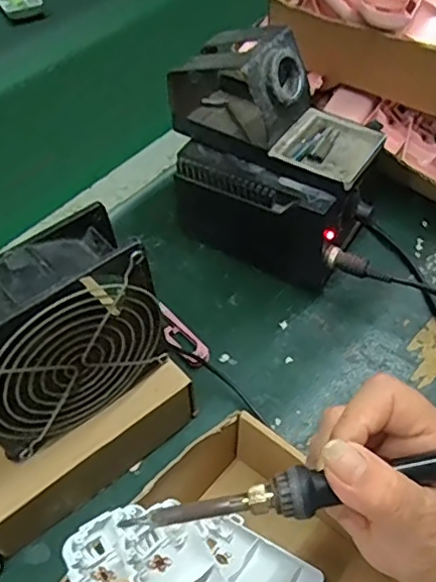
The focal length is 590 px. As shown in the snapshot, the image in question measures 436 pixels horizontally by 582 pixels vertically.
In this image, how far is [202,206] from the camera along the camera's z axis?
0.534 metres

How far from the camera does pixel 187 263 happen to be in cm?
54.7

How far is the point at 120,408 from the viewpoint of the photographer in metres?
0.398

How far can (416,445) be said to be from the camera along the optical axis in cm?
25.3

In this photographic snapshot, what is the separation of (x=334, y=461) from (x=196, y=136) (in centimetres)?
34.2

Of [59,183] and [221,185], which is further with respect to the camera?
[59,183]

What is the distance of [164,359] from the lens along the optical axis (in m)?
0.412

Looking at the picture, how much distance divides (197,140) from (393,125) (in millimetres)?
254

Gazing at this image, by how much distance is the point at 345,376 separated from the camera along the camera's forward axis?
0.466 meters

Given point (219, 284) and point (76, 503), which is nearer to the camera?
point (76, 503)

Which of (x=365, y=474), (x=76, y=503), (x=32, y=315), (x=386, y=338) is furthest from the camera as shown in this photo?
(x=386, y=338)

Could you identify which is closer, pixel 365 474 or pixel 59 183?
pixel 365 474

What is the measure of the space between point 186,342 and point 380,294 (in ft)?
0.578

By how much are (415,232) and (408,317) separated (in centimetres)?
10.2

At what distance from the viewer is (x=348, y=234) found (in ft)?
1.722

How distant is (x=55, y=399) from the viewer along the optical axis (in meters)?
0.355

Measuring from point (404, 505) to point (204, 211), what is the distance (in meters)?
0.358

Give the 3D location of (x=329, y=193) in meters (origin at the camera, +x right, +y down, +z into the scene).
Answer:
(0.086, -0.073, 0.456)

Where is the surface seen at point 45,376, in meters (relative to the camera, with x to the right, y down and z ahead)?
(-0.095, 0.049, 0.337)

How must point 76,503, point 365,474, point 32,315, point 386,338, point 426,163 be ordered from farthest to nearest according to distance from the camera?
point 426,163, point 386,338, point 76,503, point 32,315, point 365,474

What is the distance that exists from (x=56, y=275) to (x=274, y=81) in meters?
0.232

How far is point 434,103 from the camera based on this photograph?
588 mm

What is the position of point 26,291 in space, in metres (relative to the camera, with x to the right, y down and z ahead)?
(-0.093, 0.002, 0.305)
